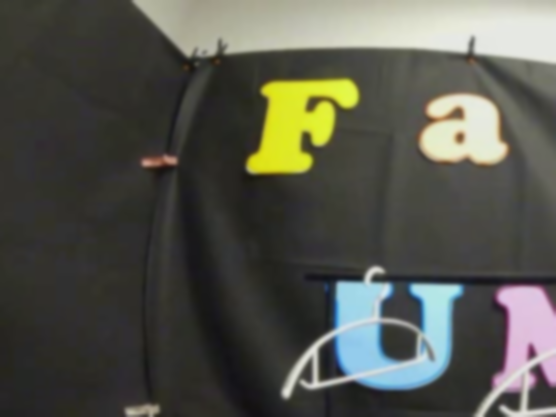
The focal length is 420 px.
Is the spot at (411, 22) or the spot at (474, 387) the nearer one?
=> spot at (474, 387)
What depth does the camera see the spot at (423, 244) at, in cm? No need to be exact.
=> 95
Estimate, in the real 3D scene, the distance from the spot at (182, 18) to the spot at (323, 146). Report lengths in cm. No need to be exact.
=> 105
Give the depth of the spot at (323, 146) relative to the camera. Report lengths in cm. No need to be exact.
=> 110
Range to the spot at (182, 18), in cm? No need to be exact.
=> 158
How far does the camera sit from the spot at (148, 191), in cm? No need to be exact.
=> 116
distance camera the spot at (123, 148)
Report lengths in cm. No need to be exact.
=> 106
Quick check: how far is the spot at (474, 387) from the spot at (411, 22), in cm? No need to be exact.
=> 129
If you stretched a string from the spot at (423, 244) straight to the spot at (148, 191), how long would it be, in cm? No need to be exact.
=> 78
